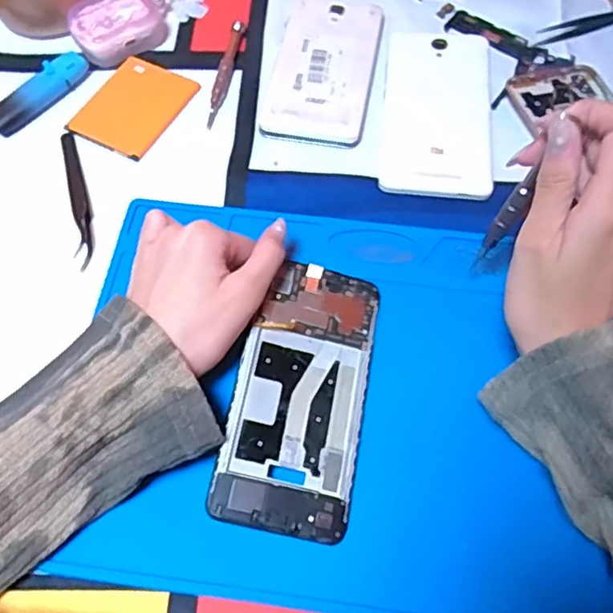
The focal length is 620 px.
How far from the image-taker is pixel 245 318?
0.333 m

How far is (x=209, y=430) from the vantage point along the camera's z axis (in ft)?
1.008

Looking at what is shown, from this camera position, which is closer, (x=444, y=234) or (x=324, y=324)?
(x=324, y=324)

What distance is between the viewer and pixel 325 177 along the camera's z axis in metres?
0.425

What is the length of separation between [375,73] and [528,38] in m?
0.127

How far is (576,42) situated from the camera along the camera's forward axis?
48.1 cm

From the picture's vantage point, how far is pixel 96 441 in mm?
304

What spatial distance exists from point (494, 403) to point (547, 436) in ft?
0.106

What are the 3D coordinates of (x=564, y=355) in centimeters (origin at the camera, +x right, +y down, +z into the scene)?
(12.2, 2.3, 29.4)

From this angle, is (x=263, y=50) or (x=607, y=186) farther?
(x=263, y=50)

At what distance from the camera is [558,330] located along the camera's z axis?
29.6cm

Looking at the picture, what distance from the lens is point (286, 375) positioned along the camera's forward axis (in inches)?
13.56

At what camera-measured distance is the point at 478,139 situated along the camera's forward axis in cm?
43.0

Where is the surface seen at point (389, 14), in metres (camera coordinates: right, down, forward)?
(0.065, -0.230, 0.491)

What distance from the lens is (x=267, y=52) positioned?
0.475 m

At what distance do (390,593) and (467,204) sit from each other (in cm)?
23.8

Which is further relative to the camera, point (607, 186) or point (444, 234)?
point (444, 234)

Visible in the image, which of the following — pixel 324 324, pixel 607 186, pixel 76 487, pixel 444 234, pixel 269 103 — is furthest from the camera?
pixel 269 103

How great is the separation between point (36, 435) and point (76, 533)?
6.0cm

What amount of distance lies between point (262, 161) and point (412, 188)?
0.103m

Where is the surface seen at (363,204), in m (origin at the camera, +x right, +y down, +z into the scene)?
(0.038, -0.069, 0.418)

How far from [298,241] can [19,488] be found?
0.692 feet

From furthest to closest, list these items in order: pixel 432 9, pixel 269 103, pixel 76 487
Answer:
1. pixel 432 9
2. pixel 269 103
3. pixel 76 487
